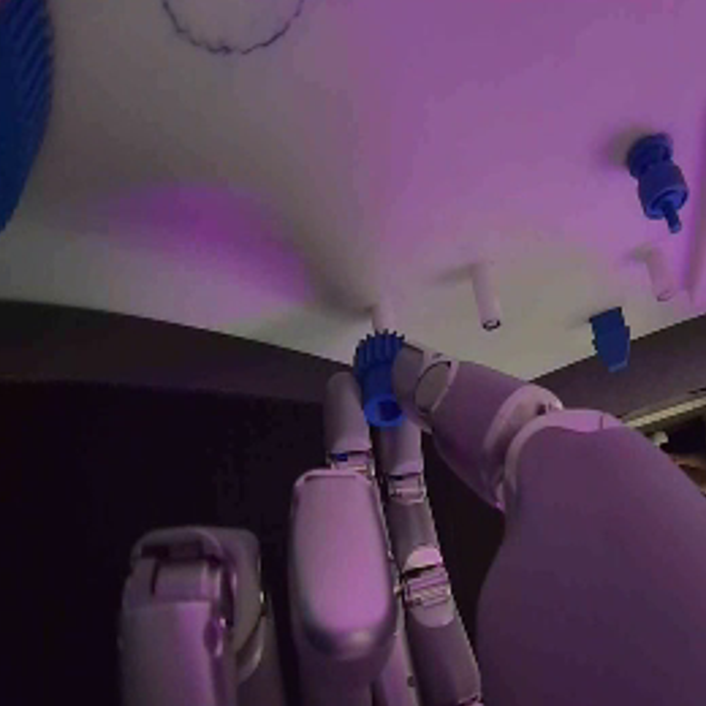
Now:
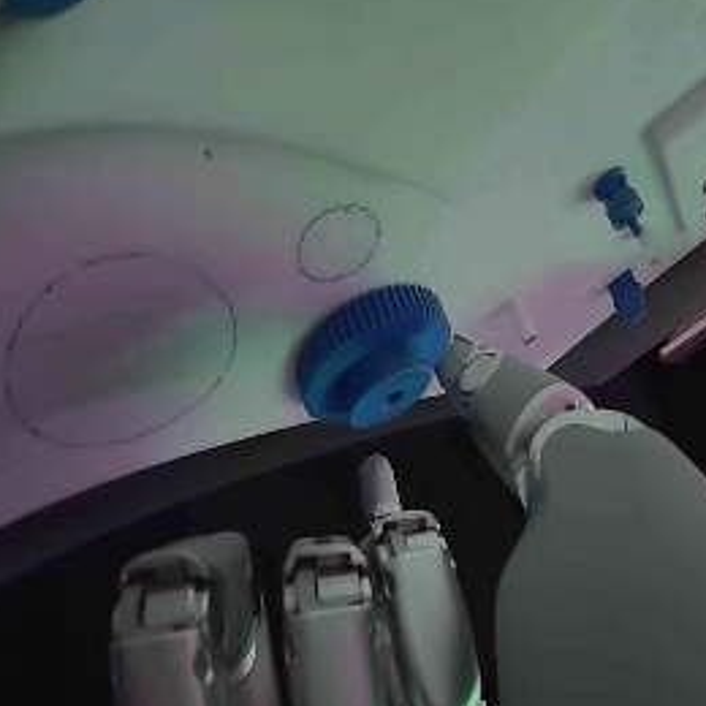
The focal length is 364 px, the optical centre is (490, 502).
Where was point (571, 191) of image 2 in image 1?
[603, 139]
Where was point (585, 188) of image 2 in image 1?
[620, 143]
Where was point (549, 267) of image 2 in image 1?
[541, 243]
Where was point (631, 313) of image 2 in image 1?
[610, 359]
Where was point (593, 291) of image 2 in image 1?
[572, 318]
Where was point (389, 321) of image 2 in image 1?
moved
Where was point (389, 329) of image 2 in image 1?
moved
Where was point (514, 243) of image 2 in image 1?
[511, 168]
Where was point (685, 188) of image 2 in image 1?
out of view
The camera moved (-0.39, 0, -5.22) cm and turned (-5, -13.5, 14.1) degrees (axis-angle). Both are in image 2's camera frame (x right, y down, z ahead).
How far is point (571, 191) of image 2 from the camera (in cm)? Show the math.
In image 1: (603, 139)
Lens distortion: too large to triangulate
Depth by eye ≈ 11.2 cm
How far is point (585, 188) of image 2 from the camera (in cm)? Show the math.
In image 1: (620, 143)
Lens distortion: too large to triangulate
Depth by eye ≈ 11.3 cm
